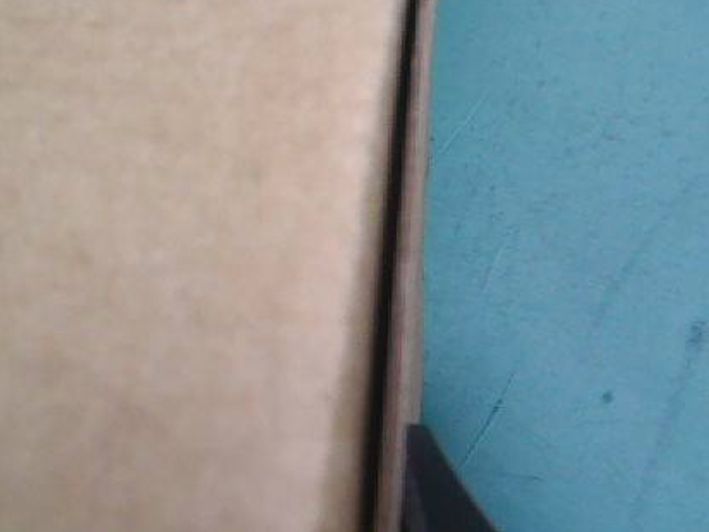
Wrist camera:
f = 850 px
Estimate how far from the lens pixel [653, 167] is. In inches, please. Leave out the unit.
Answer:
12
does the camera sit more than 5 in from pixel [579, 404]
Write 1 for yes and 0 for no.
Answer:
1
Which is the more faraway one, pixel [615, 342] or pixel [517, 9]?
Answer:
pixel [517, 9]
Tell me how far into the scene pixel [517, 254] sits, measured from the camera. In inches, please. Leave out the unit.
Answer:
12
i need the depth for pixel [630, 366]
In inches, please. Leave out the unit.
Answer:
11
